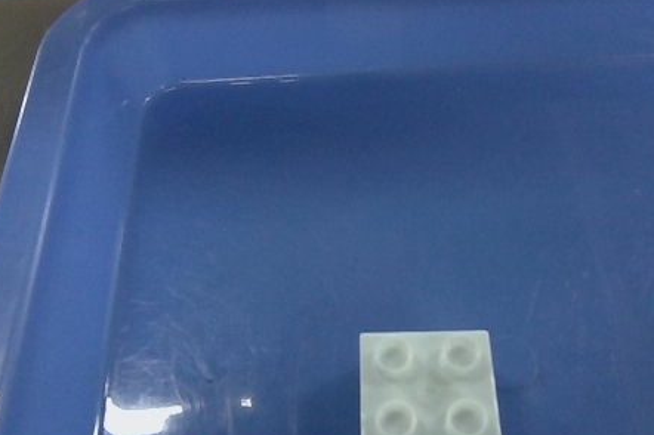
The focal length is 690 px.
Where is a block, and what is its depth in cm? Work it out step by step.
Pixel: (428, 385)
Edges: (361, 399), (496, 399)
Apparent size = 496 - 361 = 135 px
Actual size ~ 3.1 cm
Depth = focal length * actual size / apparent size = 690 * 3.1 / 135 = 15.8 cm
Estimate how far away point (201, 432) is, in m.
0.18
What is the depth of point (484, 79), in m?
0.24
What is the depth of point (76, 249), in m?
0.20
